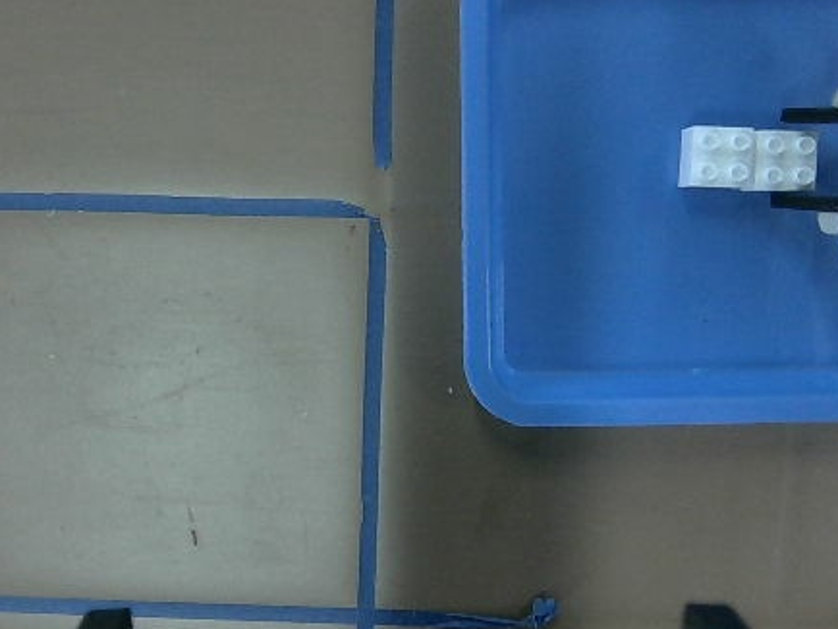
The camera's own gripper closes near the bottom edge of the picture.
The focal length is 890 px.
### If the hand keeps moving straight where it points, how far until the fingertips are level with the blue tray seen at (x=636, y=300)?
The axial distance from the jaws to the blue tray is 34.6 cm.

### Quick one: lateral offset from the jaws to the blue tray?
The left/right gap between the gripper fingers and the blue tray measures 15.2 cm right.

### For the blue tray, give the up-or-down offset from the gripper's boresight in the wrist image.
In the gripper frame, the vertical correction needed to align with the blue tray is 1.8 cm up.

